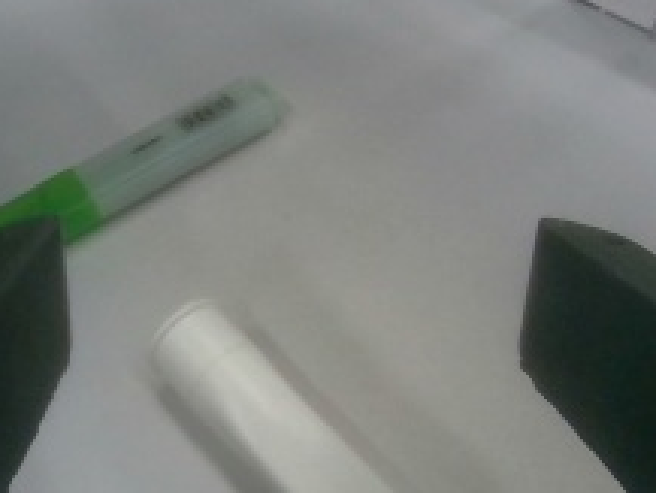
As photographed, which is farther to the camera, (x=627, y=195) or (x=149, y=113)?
(x=149, y=113)

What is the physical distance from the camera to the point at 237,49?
0.285m

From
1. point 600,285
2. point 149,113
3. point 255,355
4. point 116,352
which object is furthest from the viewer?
point 149,113

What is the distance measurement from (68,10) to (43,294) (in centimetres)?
27.9

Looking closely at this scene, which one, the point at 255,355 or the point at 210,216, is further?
the point at 210,216

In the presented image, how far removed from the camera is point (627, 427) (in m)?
0.087

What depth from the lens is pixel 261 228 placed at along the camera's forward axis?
0.225 m

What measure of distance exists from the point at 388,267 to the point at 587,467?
7.6 centimetres

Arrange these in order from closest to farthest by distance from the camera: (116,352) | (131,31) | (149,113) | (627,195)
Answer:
(116,352) → (627,195) → (149,113) → (131,31)

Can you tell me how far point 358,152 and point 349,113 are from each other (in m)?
0.022

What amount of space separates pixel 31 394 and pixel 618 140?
0.216 m

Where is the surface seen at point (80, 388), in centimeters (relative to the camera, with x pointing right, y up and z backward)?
(-7.5, -4.3, -19.2)

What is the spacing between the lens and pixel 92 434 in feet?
0.602

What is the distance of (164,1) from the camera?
1.028 feet

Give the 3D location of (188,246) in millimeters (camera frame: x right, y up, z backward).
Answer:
(-48, 0, -222)

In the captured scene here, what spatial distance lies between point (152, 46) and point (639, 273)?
0.255 m

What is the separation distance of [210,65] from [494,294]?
0.156m

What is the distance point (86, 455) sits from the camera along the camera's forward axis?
18.0 cm

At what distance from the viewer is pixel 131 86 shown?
27.6cm

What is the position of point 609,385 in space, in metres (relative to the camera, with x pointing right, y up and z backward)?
(0.035, -0.017, -0.089)

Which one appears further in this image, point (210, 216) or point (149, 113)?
point (149, 113)

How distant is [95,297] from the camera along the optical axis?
0.211 m

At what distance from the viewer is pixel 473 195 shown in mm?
229
